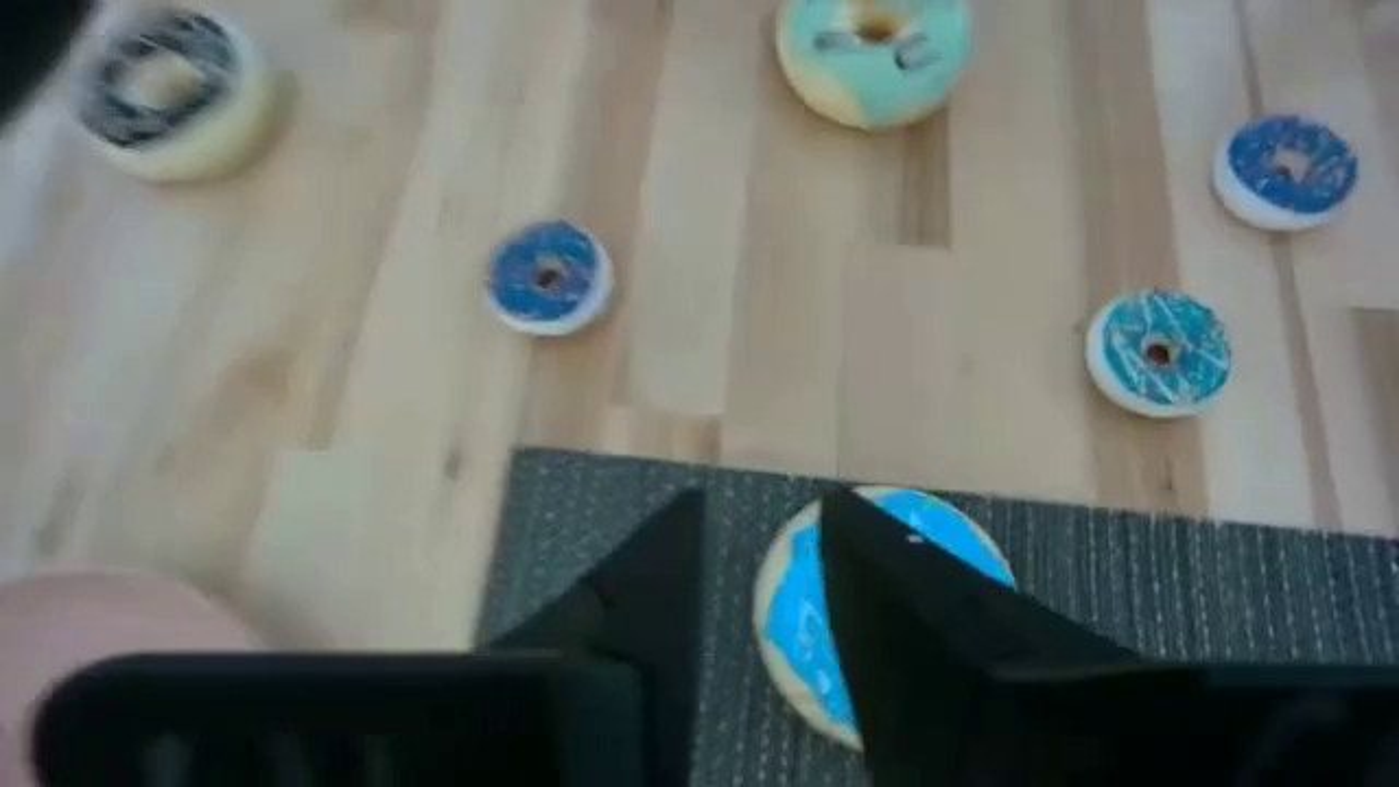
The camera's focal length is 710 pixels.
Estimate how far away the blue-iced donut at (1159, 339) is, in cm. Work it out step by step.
Real size ≈ 4.7 cm
Edge pixels: (1159, 291), (1159, 416)
Size in the image = 416 − 291 = 125 px
Depth = focal length × real size ÷ size in the image = 710 × 4.7 ÷ 125 = 26.7 cm
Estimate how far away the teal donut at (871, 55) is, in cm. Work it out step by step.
Real size ≈ 7.6 cm
Edge pixels: (783, 64), (965, 64)
Size in the image = 965 − 783 = 182 px
Depth = focal length × real size ÷ size in the image = 710 × 7.6 ÷ 182 = 29.6 cm
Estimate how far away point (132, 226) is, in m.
0.320
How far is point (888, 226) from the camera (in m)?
0.296
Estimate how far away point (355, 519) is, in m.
0.269
